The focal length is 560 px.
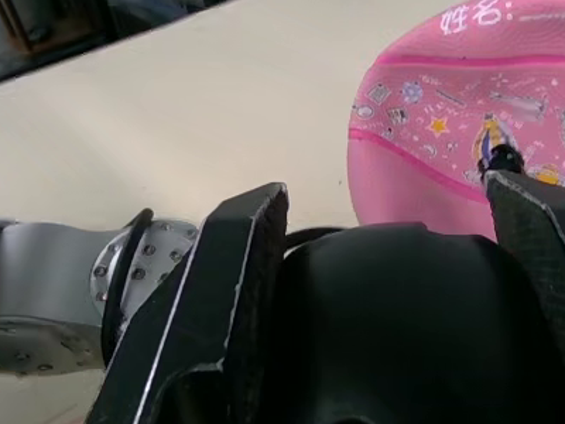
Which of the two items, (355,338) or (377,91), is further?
(377,91)

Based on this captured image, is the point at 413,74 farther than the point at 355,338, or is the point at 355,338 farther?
the point at 413,74

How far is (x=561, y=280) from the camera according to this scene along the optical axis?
0.219 ft

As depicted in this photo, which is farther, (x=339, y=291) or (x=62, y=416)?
(x=62, y=416)

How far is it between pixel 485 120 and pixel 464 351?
0.186 meters

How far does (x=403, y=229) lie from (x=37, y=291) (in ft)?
0.601

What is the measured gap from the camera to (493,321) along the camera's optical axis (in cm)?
7.1

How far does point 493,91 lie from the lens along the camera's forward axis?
0.761ft

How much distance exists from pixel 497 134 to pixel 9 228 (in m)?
0.211

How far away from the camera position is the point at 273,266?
84 mm

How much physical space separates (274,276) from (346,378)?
2.2 cm

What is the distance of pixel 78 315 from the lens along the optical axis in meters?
0.223

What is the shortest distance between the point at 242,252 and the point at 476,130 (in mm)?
189

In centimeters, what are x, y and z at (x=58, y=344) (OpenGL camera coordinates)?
(-8.7, -5.1, -23.0)

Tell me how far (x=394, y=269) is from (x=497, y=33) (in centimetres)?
18.9

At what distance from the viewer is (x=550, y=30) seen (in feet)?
0.706

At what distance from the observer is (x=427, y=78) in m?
0.248

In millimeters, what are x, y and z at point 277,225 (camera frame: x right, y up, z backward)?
(-1, -2, -90)

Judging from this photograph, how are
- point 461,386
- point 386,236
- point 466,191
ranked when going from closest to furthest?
point 461,386 < point 386,236 < point 466,191

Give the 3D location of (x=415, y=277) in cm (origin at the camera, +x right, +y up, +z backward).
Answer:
(1.9, -0.9, -7.7)

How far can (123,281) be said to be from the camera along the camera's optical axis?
8.47 inches

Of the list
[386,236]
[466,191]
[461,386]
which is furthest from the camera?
[466,191]

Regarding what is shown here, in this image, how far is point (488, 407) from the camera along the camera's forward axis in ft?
0.210
